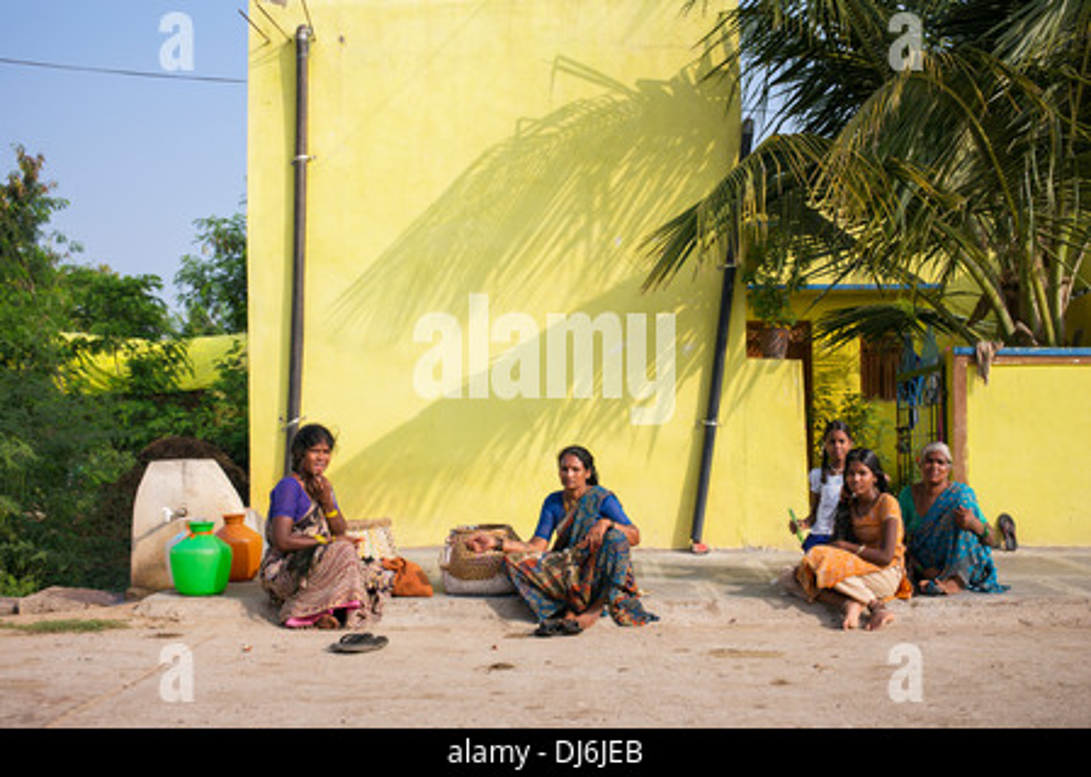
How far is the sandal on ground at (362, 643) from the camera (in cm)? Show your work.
Edges: (330, 645), (388, 640)
Physical span ≈ 29.7 cm
Apparent span = √((388 − 330)² + (645 − 640)²) = 58 px
Focal length ≈ 1070 px
Distance = focal length × physical span ÷ apparent span = 1070 × 29.7 ÷ 58 = 547.9 cm
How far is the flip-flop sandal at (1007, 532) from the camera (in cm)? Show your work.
Edges: (1004, 512), (1008, 551)
Physical span ≈ 24.8 cm
Apparent span = √((1008 − 1004)² + (551 − 512)²) = 39 px
Distance = focal length × physical span ÷ apparent span = 1070 × 24.8 ÷ 39 = 680.4 cm
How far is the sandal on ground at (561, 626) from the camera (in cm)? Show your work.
Edges: (534, 629), (582, 627)
Physical span ≈ 26.2 cm
Apparent span = √((582 − 534)² + (629 − 627)²) = 48 px
Distance = focal length × physical span ÷ apparent span = 1070 × 26.2 ÷ 48 = 584.0 cm
